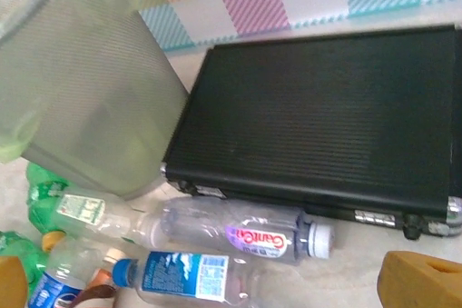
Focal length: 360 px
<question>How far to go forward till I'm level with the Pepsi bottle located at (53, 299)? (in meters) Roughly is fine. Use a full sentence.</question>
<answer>The along-axis distance from the fingertips to the Pepsi bottle located at (53, 299) works out to 0.21m.</answer>
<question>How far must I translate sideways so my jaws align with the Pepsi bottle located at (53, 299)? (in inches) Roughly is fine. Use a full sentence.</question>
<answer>With respect to the gripper tips, the lateral displacement of the Pepsi bottle located at (53, 299) is 6in left.</answer>
